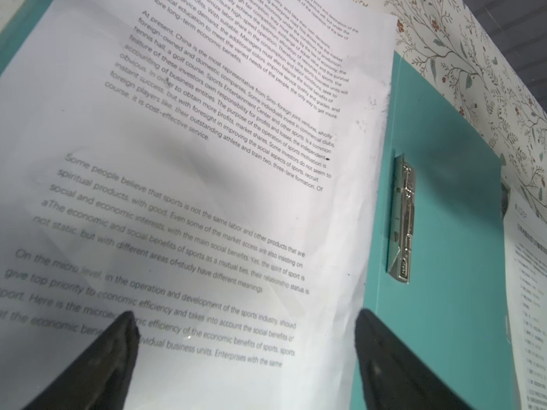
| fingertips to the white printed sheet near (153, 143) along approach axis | 6.4 cm |
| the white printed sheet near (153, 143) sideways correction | 4.4 cm to the left |
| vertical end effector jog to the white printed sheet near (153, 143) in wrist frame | 4.1 cm up |
